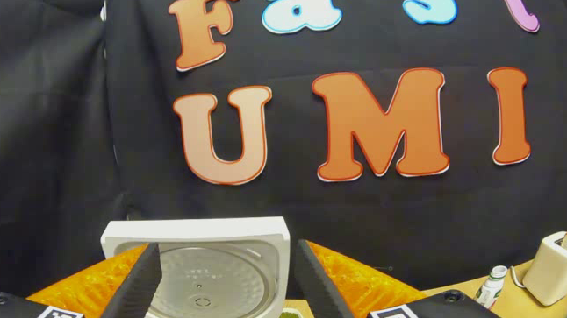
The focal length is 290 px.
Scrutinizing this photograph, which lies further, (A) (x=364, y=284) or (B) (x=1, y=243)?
(B) (x=1, y=243)

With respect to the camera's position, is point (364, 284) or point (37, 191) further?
point (37, 191)

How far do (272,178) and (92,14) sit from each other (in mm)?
1089

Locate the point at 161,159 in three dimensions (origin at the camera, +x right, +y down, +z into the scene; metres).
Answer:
(-0.438, 0.009, 0.948)

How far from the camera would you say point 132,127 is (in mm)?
938

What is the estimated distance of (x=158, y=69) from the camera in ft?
2.991

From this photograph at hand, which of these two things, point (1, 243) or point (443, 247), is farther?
point (443, 247)

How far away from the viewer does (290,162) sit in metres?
0.782

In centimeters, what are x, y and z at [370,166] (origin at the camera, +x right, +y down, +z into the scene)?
(23.3, 2.7, 72.1)

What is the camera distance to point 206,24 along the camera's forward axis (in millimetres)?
826

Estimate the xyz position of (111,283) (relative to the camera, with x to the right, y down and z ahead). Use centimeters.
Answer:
(-6.9, 6.4, 9.3)

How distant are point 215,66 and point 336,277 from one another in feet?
2.792

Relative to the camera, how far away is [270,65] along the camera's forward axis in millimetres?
773

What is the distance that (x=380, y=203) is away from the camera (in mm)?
730

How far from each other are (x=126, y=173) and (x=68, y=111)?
358 mm

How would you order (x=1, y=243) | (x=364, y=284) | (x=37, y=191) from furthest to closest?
(x=37, y=191) → (x=1, y=243) → (x=364, y=284)

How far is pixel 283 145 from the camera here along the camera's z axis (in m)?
0.783

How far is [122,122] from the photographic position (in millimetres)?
936

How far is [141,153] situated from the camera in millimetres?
948

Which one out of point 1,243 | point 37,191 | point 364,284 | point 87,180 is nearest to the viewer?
point 364,284

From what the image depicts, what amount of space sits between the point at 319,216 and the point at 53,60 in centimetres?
103.6

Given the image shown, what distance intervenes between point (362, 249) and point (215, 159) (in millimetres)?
548

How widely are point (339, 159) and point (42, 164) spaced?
33.82 inches
